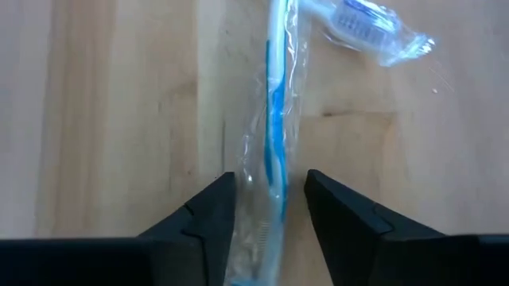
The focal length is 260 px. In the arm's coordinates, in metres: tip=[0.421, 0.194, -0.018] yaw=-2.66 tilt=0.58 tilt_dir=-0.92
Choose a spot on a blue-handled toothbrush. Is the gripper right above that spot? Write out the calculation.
Blue-handled toothbrush: at (275, 136)
Where the gripper would land: (278, 185)
Error right in the image ≈ 0.000 m
Error up in the image ≈ 0.015 m
Image right, in the arm's axes = (cos(yaw), sin(yaw)) = (cos(-2.66), sin(-2.66)) = (-0.886, -0.463)
Image up, in the arm's axes = (-sin(yaw), cos(yaw)) = (0.463, -0.886)
Move = error right × image right + error up × image up = 0.000 × (-0.886, -0.463) + 0.015 × (0.463, -0.886) = (0.007, -0.013) m
New position = tip + move = (0.421, 0.194) + (0.007, -0.013) = (0.428, 0.181) m
Length of the move = √(0.007² + (-0.013)²) = 0.015 m
Lined up (within 0.02 m)? 0.015 < 0.02, so yes
